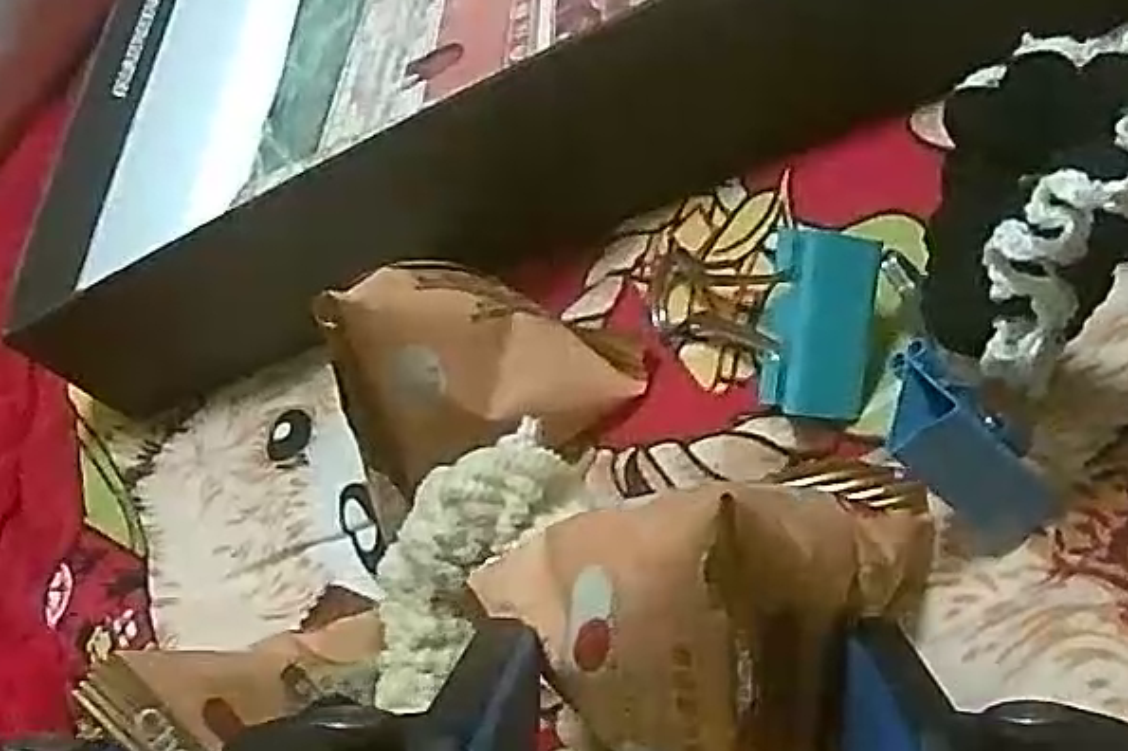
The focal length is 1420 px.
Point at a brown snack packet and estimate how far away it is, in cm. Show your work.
Location: (440, 353)
Endpoints: (343, 409), (568, 324)
Size in pixels = √((568 − 343)² + (409 − 324)²) = 241 px
True size ≈ 3.9 cm
Distance from the camera = focal length × true size / size in pixels = 1420 × 3.9 / 241 = 23.0 cm
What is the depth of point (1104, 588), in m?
0.163
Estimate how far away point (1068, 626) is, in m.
0.163
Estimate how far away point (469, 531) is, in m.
0.199
